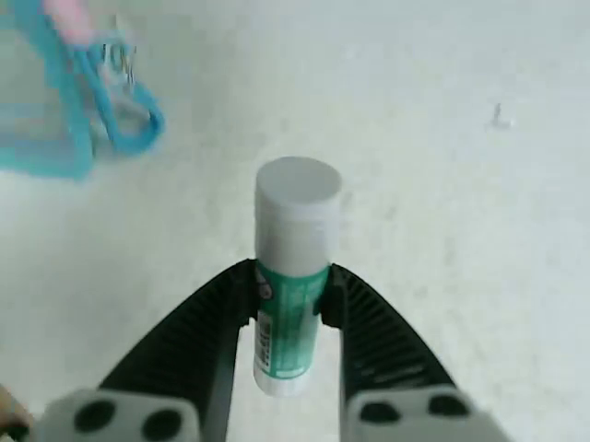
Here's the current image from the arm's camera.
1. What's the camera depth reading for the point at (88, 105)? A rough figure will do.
~270 mm
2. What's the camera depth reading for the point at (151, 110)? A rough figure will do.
~271 mm
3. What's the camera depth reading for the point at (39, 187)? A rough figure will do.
~268 mm
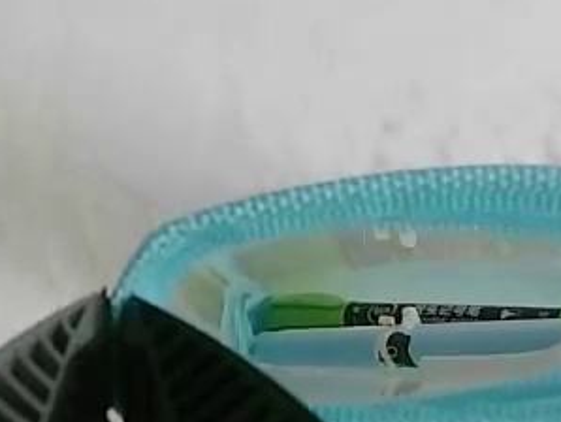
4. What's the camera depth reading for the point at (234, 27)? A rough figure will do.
~297 mm
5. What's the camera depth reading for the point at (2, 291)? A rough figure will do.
~290 mm
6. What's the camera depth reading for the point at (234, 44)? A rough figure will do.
~297 mm
